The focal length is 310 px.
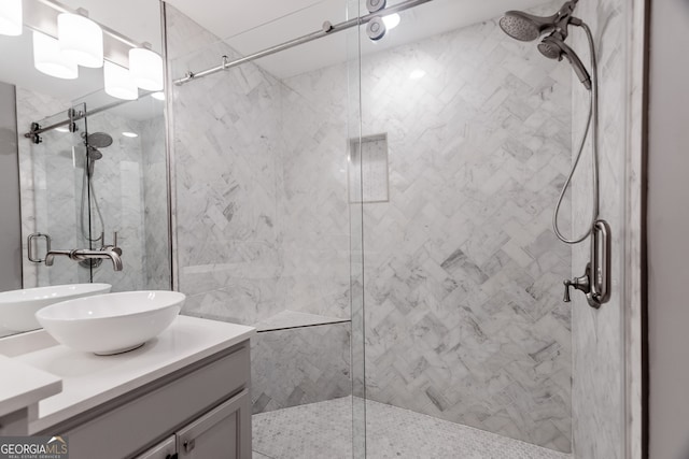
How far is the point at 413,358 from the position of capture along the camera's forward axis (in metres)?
2.08

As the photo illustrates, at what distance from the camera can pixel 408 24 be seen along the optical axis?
1.91 metres

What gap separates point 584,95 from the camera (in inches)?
56.6

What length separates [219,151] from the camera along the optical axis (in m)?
2.01

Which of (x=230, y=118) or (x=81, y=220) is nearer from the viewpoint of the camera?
(x=81, y=220)

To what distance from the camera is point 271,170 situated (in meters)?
2.34

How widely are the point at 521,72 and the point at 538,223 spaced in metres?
0.87

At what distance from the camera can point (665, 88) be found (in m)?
0.64

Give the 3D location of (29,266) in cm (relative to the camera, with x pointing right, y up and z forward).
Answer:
(-115, -13, 112)

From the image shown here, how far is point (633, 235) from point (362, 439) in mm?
1517

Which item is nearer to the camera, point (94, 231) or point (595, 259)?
point (595, 259)

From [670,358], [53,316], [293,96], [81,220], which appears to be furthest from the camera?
[293,96]

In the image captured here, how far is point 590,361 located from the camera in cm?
130

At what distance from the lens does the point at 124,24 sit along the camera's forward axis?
4.97ft

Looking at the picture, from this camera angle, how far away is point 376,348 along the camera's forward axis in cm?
219

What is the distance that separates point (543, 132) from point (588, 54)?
0.42 meters

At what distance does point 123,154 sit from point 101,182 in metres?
0.19

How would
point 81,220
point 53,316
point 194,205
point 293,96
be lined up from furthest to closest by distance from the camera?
point 293,96 > point 194,205 > point 81,220 > point 53,316

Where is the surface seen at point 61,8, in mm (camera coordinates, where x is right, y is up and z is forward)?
(-1139, 894, 1231)

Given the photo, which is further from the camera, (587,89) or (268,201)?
(268,201)

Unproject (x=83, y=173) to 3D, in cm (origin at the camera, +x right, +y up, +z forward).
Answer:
(-111, 24, 130)

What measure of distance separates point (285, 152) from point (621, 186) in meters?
2.00

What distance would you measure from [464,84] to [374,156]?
0.72 meters
